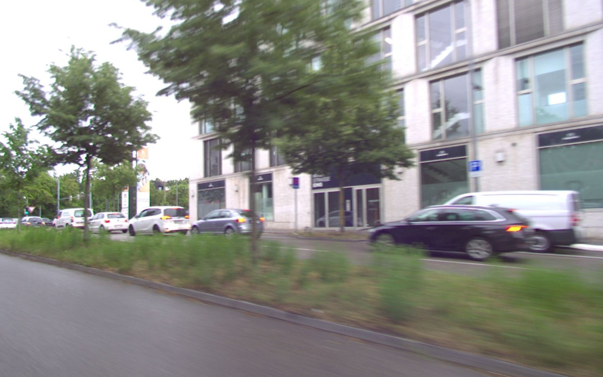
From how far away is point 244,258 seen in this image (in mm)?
8752

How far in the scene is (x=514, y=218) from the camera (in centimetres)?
1014

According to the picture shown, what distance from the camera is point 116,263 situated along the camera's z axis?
942 centimetres

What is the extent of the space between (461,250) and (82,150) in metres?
12.4

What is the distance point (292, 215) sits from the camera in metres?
27.8

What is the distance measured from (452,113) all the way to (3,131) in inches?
934

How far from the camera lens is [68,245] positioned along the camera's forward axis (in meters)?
12.9

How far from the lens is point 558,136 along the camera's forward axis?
18.0 meters

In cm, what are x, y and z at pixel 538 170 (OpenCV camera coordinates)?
(1092, -80, 1846)

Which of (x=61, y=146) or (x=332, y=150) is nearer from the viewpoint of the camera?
(x=61, y=146)

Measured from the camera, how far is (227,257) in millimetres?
8232

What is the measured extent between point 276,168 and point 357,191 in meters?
7.04

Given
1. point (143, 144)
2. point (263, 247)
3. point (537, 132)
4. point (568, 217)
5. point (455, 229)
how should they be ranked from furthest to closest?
point (537, 132) → point (143, 144) → point (568, 217) → point (455, 229) → point (263, 247)

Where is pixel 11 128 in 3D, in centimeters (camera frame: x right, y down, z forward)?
(-1440, -289, 1880)

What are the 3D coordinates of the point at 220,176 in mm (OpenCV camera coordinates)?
(-7027, -1035, 33292)

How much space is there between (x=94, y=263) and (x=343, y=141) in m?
9.98

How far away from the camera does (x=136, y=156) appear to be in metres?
14.8

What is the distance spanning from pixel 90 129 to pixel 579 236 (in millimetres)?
16055

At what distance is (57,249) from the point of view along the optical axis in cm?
1238

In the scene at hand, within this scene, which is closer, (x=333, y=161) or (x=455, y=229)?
(x=455, y=229)

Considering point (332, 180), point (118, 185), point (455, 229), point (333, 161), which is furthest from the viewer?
point (118, 185)

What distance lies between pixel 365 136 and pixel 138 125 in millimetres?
8696
